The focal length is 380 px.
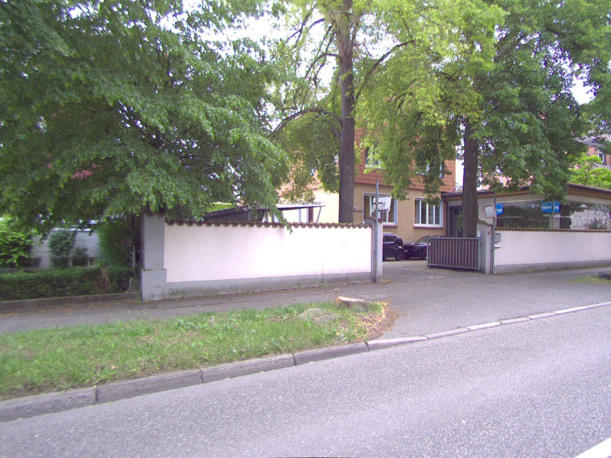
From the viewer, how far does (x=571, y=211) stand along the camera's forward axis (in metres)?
27.1

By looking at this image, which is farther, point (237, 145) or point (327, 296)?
point (327, 296)

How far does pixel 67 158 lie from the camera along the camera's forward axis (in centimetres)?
725

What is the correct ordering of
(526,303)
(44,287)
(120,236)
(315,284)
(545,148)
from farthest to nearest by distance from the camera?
1. (545,148)
2. (315,284)
3. (120,236)
4. (526,303)
5. (44,287)

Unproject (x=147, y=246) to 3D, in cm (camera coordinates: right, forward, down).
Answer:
(-357, 860, 38)

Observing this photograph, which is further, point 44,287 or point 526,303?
point 526,303

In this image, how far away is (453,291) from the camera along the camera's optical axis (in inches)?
391

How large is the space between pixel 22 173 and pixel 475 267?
1445cm

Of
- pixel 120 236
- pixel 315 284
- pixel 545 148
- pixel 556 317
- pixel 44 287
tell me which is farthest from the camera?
pixel 545 148

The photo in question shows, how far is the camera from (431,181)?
20.4 meters

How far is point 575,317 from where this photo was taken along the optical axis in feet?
24.0

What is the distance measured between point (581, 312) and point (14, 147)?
495 inches

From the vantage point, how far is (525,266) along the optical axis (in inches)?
626

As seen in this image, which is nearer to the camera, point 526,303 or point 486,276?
point 526,303

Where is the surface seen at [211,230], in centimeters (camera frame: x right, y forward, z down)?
(-231, 931, 3)

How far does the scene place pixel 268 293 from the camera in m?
9.60

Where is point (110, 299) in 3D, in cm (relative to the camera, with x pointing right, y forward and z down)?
(-422, 827, 148)

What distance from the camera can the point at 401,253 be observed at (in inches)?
871

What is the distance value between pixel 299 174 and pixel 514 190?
14.5 m

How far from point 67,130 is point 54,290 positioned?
3187 millimetres

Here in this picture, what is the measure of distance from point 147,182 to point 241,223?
9.83 feet

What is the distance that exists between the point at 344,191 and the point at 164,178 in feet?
20.8

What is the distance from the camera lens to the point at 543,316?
7437 mm
